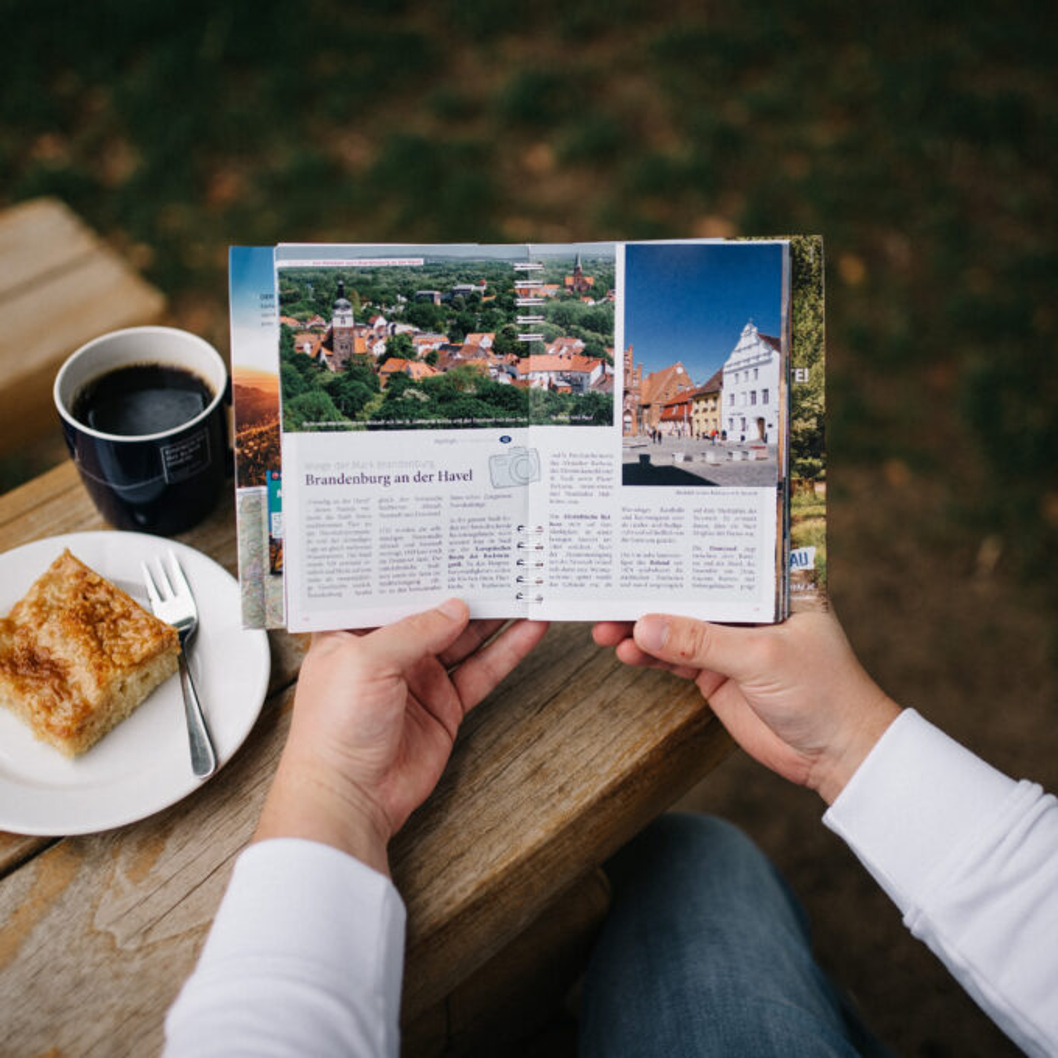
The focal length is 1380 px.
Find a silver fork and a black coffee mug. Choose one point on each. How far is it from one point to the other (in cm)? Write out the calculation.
Silver fork: at (185, 626), depth ≈ 71.8 cm
Black coffee mug: at (161, 456), depth ≈ 72.6 cm
Difference in the image plane ≈ 9.0 cm
Depth difference = 72.6 - 71.8 = 0.8 cm
Straight-line distance = √(difference in the image plane² + depth difference²) = √(9.0² + 0.8²) = 9.0 cm
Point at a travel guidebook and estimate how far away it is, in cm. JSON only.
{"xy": [529, 428], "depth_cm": 69.8}
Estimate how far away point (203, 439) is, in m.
0.74
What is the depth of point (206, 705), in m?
0.69
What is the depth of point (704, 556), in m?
0.70
